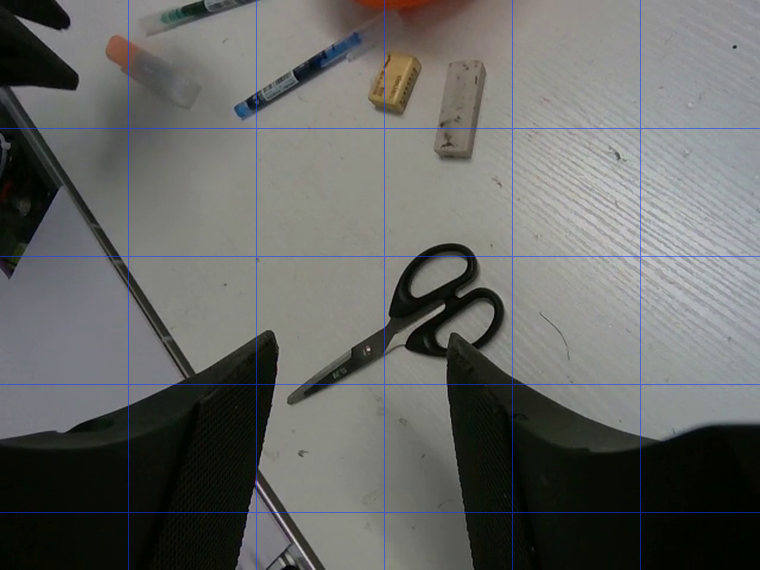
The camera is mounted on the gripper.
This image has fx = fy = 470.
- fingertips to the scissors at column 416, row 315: 129 mm
